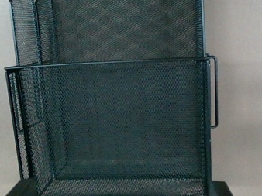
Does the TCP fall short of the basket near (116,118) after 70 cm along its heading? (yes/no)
No.
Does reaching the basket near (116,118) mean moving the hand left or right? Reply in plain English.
Relative to the end effector, the basket near (116,118) falls on the left.
